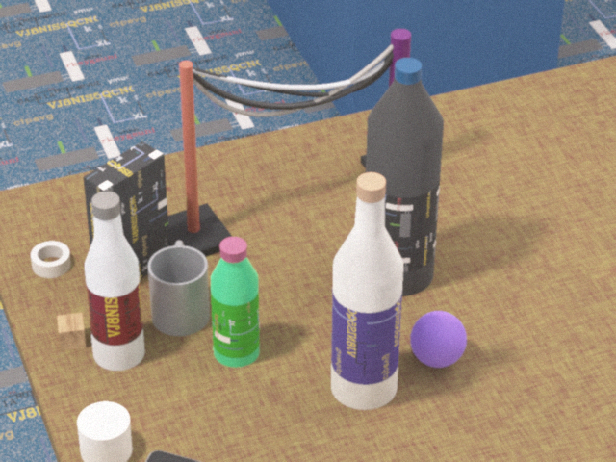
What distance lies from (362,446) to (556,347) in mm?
281

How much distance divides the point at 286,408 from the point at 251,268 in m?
0.17

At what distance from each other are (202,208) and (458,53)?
1274mm

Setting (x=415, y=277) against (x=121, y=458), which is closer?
(x=121, y=458)

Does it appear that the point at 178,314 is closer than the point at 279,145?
Yes

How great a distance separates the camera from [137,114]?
11.498 feet

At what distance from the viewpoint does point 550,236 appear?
7.387ft

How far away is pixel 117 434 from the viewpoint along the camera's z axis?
6.305ft

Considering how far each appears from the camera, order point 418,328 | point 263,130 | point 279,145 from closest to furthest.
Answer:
point 418,328 → point 279,145 → point 263,130

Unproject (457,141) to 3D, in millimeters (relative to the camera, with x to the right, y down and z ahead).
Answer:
(202, -122, 2403)

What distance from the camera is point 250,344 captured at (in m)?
2.05

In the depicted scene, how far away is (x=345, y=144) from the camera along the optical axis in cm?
239.5

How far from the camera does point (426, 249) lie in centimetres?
213.1

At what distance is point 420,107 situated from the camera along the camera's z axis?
200.8 cm

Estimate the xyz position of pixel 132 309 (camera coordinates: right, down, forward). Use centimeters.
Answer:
(-19.9, 8.9, 201.4)

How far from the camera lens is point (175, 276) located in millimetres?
2136

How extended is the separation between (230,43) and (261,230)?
1.49 m
